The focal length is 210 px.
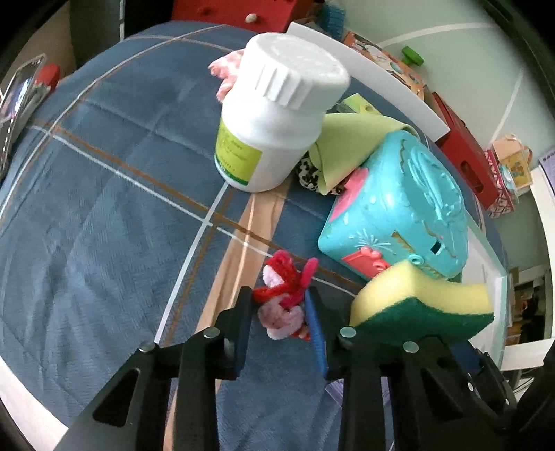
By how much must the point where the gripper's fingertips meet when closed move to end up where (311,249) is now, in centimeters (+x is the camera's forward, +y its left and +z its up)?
(2.2, -2.5, 2.7)

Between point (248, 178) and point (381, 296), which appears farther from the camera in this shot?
point (248, 178)

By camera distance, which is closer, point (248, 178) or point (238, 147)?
point (238, 147)

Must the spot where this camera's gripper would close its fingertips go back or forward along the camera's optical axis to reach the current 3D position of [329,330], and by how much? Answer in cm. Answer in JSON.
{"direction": "back", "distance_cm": 5.1}

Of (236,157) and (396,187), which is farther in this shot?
(236,157)

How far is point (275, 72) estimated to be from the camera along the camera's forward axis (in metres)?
0.063

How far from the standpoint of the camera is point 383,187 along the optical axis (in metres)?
0.086

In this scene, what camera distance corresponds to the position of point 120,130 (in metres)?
0.126

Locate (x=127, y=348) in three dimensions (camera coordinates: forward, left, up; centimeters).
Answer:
(9.4, 9.0, -6.7)

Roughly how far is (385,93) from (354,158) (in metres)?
0.342

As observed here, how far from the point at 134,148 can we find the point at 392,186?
175mm

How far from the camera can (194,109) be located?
0.154m

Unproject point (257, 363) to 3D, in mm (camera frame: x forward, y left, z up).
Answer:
(117, 12, -78)

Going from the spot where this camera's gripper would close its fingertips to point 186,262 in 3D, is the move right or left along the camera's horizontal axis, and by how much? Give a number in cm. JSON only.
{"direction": "left", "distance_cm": 5.5}

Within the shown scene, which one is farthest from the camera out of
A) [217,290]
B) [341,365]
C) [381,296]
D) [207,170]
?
[207,170]

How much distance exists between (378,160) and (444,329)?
0.332 feet

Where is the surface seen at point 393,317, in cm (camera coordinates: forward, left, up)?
(9.1, -5.9, -4.0)

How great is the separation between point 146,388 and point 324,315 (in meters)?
0.078

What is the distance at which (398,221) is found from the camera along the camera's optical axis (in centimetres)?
8.3

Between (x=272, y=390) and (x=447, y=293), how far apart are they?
0.122 meters

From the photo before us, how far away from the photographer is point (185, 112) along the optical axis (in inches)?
5.93

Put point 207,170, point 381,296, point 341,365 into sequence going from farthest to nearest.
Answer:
point 207,170, point 381,296, point 341,365

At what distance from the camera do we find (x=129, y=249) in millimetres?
112

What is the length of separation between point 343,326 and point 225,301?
2.84 inches

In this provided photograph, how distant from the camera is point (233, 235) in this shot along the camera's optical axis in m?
0.137

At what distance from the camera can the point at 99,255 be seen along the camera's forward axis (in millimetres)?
103

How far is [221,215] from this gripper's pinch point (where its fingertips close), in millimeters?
62
